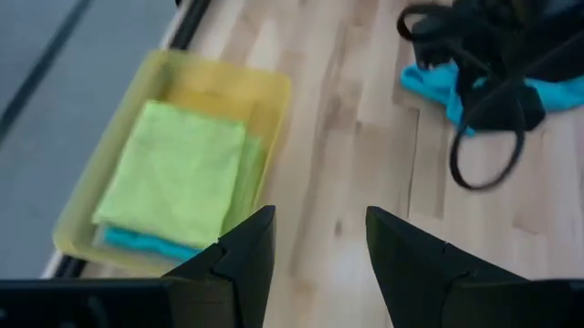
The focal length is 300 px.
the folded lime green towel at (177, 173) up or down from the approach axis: down
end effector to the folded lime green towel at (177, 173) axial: 20.7cm
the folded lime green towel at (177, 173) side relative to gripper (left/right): left
